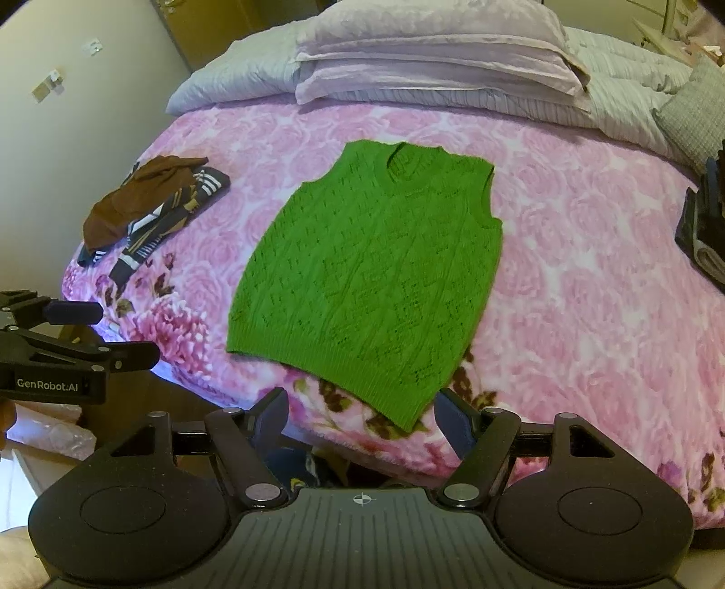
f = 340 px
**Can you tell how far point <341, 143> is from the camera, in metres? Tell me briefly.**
Around 0.729 meters.

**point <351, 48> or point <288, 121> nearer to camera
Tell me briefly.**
That would be point <351, 48>.

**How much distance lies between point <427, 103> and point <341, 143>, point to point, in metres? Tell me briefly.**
Roughly 0.251 meters in a straight line.

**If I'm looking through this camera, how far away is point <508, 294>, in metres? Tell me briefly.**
Its depth is about 0.491 meters.

